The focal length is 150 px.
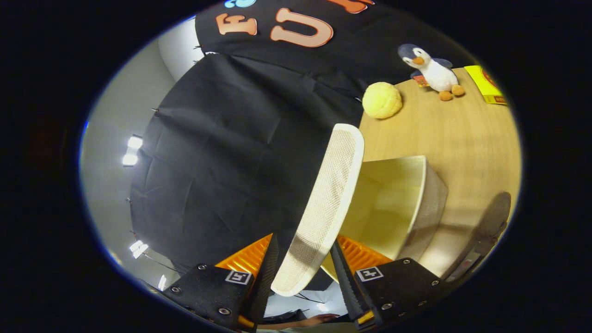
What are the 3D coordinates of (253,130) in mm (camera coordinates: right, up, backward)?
(-276, 288, -836)

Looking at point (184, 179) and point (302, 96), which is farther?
point (302, 96)

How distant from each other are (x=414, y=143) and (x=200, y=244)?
123.0 cm

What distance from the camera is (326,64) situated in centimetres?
65.9

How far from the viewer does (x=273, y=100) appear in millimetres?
859

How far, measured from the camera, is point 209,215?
755 mm

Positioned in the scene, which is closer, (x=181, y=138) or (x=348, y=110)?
(x=181, y=138)

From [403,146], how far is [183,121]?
1.11m

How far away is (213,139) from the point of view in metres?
0.76

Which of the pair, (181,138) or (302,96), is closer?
(181,138)

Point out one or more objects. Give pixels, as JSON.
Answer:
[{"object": "storage box", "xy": [416, 203]}]

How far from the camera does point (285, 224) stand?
0.91m

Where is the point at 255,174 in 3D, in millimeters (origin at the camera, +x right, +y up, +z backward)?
(-258, -10, -848)

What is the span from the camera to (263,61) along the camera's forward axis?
73.7 cm

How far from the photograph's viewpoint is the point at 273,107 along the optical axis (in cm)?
86.2

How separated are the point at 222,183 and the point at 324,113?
33.33 inches

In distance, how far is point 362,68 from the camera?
58.8 centimetres

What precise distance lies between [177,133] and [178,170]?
0.26 metres
